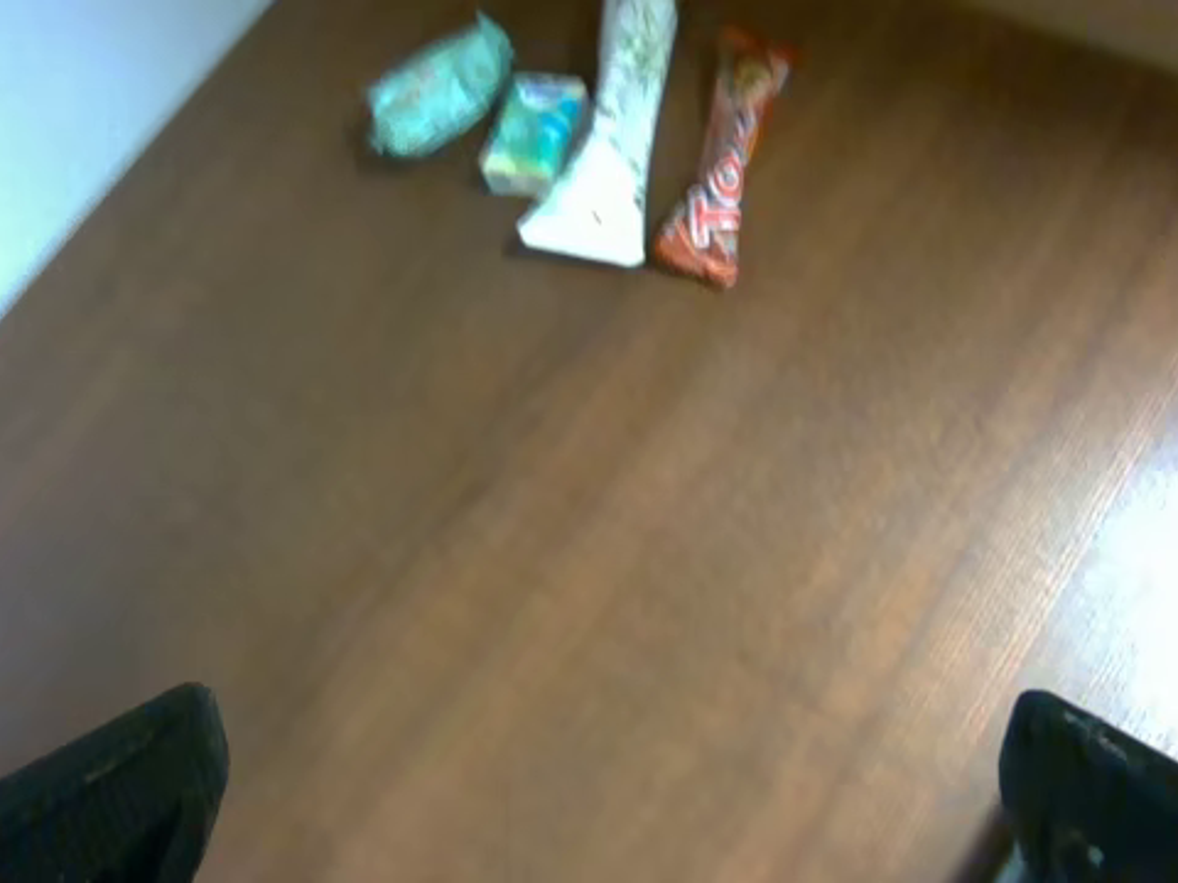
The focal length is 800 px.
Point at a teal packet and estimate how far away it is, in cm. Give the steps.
Position in the image: (433, 96)
Endpoints: (370, 139), (509, 47)
Apparent span = sqrt((509 - 370)^2 + (139 - 47)^2) = 167 px
Real span: about 11.3 cm
Distance = focal length * real span / apparent span = 800 * 11.3 / 167 = 54.1 cm
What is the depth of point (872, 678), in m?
0.399
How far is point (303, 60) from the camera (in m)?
0.632
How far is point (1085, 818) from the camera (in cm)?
7.9
